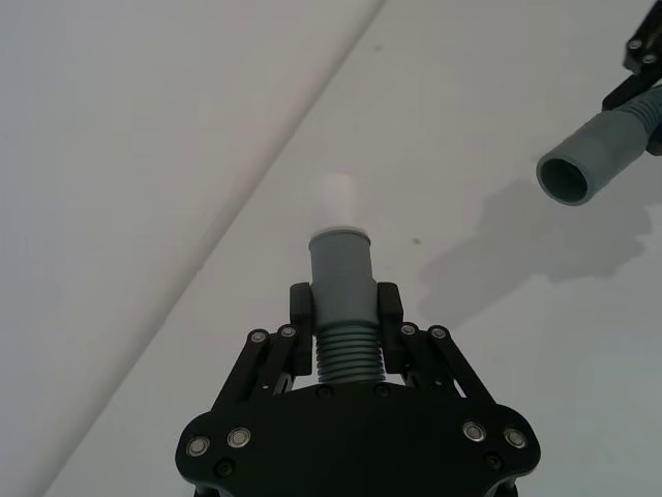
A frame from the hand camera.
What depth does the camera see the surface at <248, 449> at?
Roughly 9.1 centimeters.
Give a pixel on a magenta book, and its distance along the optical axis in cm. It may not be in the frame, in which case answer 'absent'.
absent
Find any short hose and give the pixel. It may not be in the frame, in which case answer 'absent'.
<341, 312>
